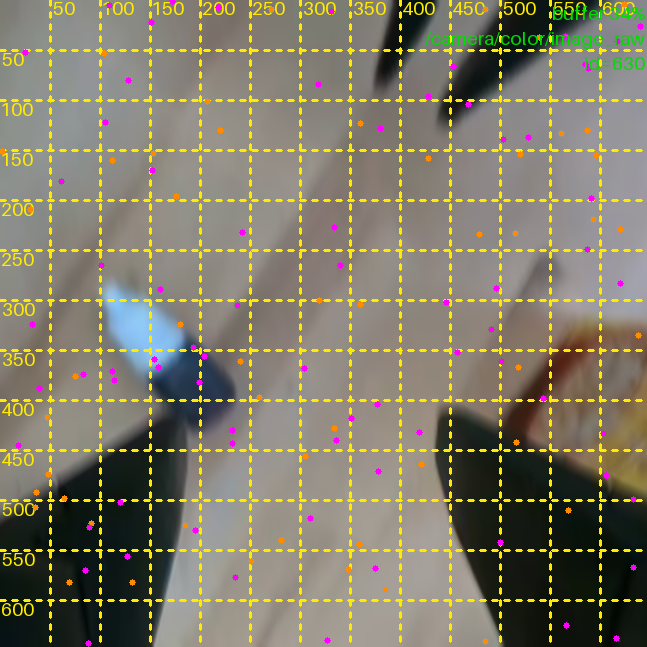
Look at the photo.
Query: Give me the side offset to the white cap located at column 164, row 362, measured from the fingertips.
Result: left: 3.5 cm
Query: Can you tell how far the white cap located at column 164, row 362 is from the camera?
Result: 16.2 cm
